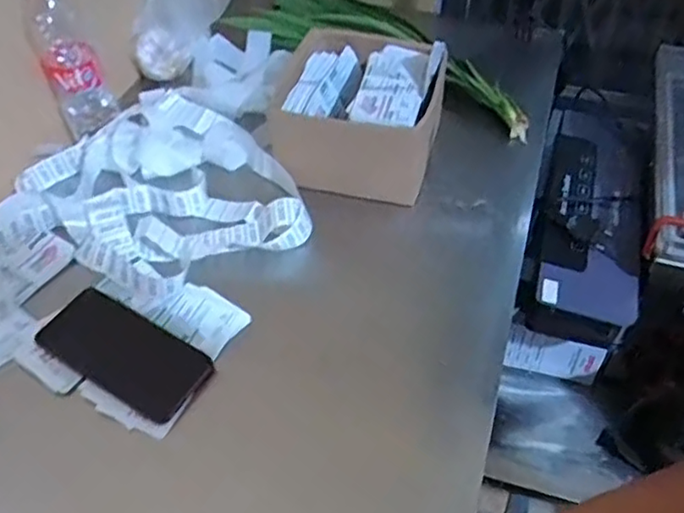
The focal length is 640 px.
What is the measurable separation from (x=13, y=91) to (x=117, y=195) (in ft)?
0.549

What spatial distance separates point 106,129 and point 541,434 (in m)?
0.674

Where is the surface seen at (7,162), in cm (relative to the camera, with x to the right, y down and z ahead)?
(-38.4, -10.8, 75.2)

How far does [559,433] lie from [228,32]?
0.748 meters

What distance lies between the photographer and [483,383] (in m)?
0.735

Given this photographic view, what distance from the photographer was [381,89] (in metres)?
0.738

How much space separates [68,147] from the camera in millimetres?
801

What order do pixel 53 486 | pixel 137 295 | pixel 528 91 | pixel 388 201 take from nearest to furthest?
pixel 53 486, pixel 137 295, pixel 388 201, pixel 528 91

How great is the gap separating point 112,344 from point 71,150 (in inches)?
11.58

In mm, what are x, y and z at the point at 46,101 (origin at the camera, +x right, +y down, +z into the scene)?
(-354, -186, 783)

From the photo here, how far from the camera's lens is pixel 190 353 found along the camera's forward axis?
24.63 inches

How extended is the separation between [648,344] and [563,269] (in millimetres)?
152

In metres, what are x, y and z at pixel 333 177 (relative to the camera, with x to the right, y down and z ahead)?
(-0.010, -0.095, 0.766)

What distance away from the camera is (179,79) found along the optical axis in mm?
957

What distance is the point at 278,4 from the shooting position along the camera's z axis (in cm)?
105.5

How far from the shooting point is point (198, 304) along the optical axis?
0.651 meters

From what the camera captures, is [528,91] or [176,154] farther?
[528,91]

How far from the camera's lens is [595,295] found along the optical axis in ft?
2.187

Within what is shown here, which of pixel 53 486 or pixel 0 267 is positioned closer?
pixel 53 486

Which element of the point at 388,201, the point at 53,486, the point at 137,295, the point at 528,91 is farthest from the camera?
the point at 528,91

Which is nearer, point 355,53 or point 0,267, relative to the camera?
point 0,267

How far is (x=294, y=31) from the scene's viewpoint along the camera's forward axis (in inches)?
38.20

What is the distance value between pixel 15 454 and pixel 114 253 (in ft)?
0.675
